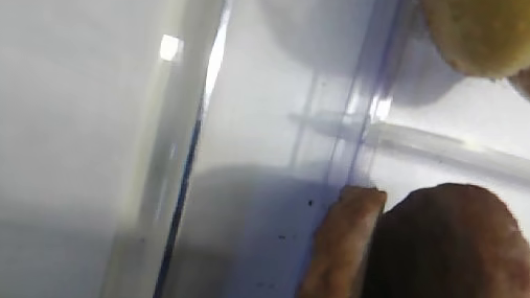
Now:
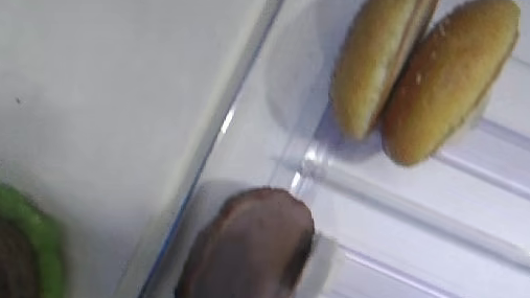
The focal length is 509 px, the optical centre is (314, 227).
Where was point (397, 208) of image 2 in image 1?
[491, 165]
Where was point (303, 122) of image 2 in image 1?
[333, 47]
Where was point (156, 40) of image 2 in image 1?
out of view
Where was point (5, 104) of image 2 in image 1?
out of view
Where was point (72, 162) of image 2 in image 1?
out of view
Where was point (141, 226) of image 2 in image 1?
[92, 267]
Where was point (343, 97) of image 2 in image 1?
[498, 1]
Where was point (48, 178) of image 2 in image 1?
out of view
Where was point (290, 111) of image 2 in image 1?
[308, 30]
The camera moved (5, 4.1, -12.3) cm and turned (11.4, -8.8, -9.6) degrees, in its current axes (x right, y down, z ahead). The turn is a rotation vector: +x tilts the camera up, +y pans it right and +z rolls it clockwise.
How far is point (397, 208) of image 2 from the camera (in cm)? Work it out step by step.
Match in image 1: (491, 165)
Lens distortion: small
With the camera's turn undone = (491, 165) rotated by (-11.4, 8.8, 9.6) degrees = (584, 305)
Disparity in x = 584 − 397 = 187 px
Pixels from centre = 584 − 314 = 270 px
Depth = (focal length × move right − pixels from centre × move ahead) / disparity = (509 × 5 − 270 × (-12.3)) / 187 = (2545 − (-3321)) / 187 = 5866 / 187 = 31.4 cm
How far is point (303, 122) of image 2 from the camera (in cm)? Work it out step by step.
Match in image 1: (333, 47)
Lens distortion: small
With the camera's turn undone = (333, 47) rotated by (-11.4, 8.8, 9.6) degrees = (430, 164)
Disparity in x = 430 − 303 = 127 px
Pixels from centre = 430 − 314 = 116 px
Depth = (focal length × move right − pixels from centre × move ahead) / disparity = (509 × 5 − 116 × (-12.3)) / 127 = (2545 − (-1426.8)) / 127 = 3971.8 / 127 = 31.3 cm
